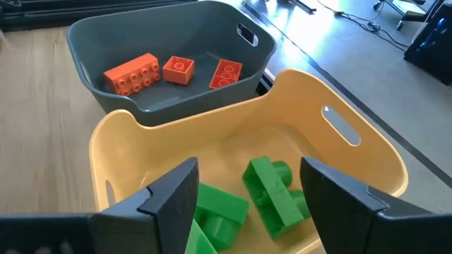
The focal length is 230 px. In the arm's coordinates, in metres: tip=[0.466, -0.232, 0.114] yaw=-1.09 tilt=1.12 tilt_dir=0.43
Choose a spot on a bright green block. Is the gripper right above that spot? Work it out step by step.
Bright green block: pixel (222, 207)
Where the gripper would land: (232, 233)
Error right in the image ≈ -0.009 m
Error up in the image ≈ 0.017 m
Image right, in the arm's axes = (cos(yaw), sin(yaw)) = (cos(-1.09), sin(-1.09)) = (0.462, -0.887)
Image up, in the arm's axes = (-sin(yaw), cos(yaw)) = (0.887, 0.462)
Move = error right · image right + error up · image up = -0.009 · (0.462, -0.887) + 0.017 · (0.887, 0.462) = (0.011, 0.016) m
Goal = tip + move = (0.466, -0.232) + (0.011, 0.016) = (0.477, -0.216) m
Length of the move = √(0.011² + 0.016²) = 0.019 m
Lined up (within 0.02 m)? 0.019 < 0.02, so yes
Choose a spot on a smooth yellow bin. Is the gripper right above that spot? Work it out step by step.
Smooth yellow bin: pixel (275, 126)
Where the gripper would land: (232, 233)
Error right in the image ≈ 0.051 m
Error up in the image ≈ 0.124 m
Image right, in the arm's axes = (cos(yaw), sin(yaw)) = (cos(-1.09), sin(-1.09)) = (0.462, -0.887)
Image up, in the arm's axes = (-sin(yaw), cos(yaw)) = (0.887, 0.462)
Move = error right · image right + error up · image up = 0.051 · (0.462, -0.887) + 0.124 · (0.887, 0.462) = (0.134, 0.012) m
Goal = tip + move = (0.466, -0.232) + (0.134, 0.012) = (0.600, -0.220) m
Length of the move = √(0.134² + 0.012²) = 0.135 m
Lined up (within 0.02 m)? 0.135 ≥ 0.02, so no
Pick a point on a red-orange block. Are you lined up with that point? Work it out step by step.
Red-orange block: pixel (131, 77)
Where the gripper would land: (232, 233)
Error right in the image ≈ -0.124 m
Error up in the image ≈ 0.169 m
Image right, in the arm's axes = (cos(yaw), sin(yaw)) = (cos(-1.09), sin(-1.09)) = (0.462, -0.887)
Image up, in the arm's axes = (-sin(yaw), cos(yaw)) = (0.887, 0.462)
Move = error right · image right + error up · image up = -0.124 · (0.462, -0.887) + 0.169 · (0.887, 0.462) = (0.093, 0.188) m
Goal = tip + move = (0.466, -0.232) + (0.093, 0.188) = (0.559, -0.044) m
Length of the move = √(0.093² + 0.188²) = 0.210 m
Lined up (within 0.02 m)? 0.210 ≥ 0.02, so no
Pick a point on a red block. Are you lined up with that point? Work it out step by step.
Red block: pixel (227, 75)
Where the gripper would land: (232, 233)
Error right in the image ≈ -0.008 m
Error up in the image ≈ 0.197 m
Image right, in the arm's axes = (cos(yaw), sin(yaw)) = (cos(-1.09), sin(-1.09)) = (0.462, -0.887)
Image up, in the arm's axes = (-sin(yaw), cos(yaw)) = (0.887, 0.462)
Move = error right · image right + error up · image up = -0.008 · (0.462, -0.887) + 0.197 · (0.887, 0.462) = (0.171, 0.098) m
Goal = tip + move = (0.466, -0.232) + (0.171, 0.098) = (0.637, -0.134) m
Length of the move = √(0.171² + 0.098²) = 0.197 m
Lined up (within 0.02 m)? 0.197 ≥ 0.02, so no
